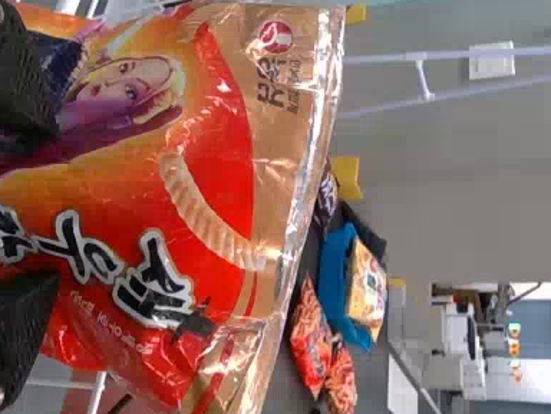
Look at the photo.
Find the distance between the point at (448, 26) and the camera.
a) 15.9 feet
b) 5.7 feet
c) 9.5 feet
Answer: b) 5.7 feet
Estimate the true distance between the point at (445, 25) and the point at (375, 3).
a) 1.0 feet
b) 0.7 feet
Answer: a) 1.0 feet
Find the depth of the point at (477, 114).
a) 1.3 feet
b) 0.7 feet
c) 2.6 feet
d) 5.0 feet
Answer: d) 5.0 feet
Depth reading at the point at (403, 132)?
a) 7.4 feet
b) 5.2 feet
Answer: b) 5.2 feet
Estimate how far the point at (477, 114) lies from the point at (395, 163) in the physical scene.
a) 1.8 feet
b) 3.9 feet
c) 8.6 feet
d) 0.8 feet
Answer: d) 0.8 feet
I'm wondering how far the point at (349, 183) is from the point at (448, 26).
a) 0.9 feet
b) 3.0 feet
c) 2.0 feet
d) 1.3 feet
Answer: c) 2.0 feet
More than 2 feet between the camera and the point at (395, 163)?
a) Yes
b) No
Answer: a) Yes
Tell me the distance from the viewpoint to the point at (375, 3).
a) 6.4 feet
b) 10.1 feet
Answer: a) 6.4 feet
